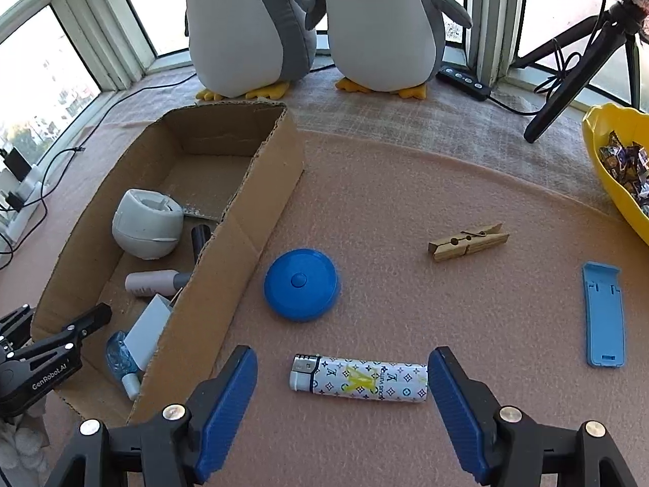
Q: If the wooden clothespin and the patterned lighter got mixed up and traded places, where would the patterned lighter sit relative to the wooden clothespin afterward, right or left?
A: Right.
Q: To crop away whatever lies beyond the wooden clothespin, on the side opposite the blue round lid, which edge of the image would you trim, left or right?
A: Right.
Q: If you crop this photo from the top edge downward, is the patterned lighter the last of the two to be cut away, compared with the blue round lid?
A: Yes.
